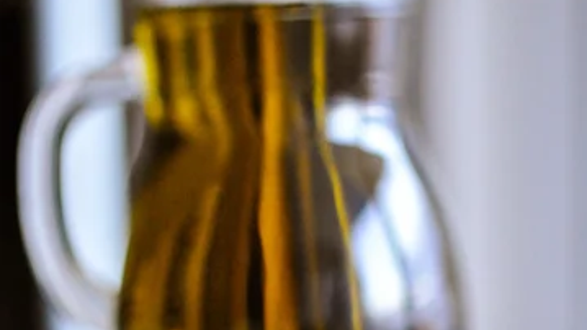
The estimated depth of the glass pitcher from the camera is 49.8 cm.
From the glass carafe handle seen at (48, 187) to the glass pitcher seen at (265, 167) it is 7.7 cm.
